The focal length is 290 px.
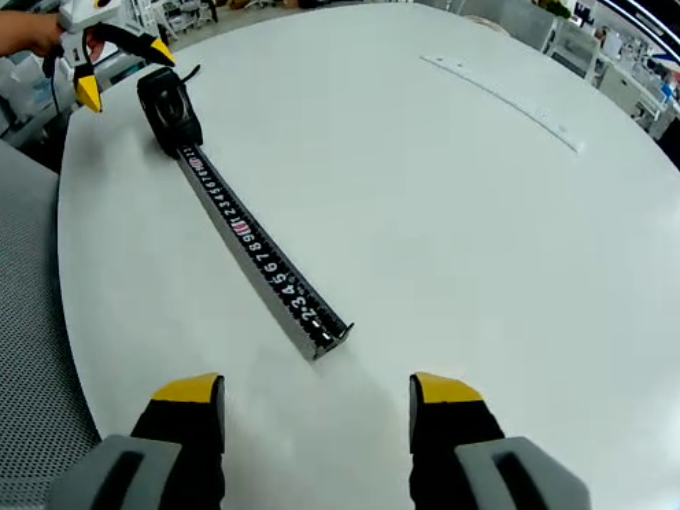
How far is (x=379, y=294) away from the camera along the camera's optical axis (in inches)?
7.54

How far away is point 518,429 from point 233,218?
0.827 ft

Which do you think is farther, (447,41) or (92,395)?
(447,41)

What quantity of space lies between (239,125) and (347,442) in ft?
1.03

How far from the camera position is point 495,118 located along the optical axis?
1.030ft

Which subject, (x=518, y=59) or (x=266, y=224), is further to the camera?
(x=518, y=59)

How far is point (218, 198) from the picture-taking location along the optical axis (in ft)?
0.69

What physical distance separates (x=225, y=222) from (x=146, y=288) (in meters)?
0.08

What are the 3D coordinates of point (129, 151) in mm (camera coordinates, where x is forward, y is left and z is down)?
(272, 258, -126)

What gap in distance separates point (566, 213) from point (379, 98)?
0.26 metres

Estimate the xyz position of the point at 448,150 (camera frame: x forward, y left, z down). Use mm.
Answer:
(271, -114, -106)

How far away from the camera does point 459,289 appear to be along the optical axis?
0.19 meters

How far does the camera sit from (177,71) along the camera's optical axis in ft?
1.30

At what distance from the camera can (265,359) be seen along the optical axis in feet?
0.55

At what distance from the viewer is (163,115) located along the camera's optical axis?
0.22 m

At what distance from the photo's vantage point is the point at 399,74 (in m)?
0.36

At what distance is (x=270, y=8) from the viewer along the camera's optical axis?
3.29 meters

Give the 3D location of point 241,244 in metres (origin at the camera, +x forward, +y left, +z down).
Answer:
(0.187, 0.066, -0.007)

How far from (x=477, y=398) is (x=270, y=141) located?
27.4cm

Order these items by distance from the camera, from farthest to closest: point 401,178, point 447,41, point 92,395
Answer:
point 447,41, point 401,178, point 92,395

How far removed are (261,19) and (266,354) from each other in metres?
4.39

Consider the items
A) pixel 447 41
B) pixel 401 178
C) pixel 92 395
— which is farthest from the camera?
pixel 447 41

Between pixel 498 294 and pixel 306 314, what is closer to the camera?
pixel 306 314
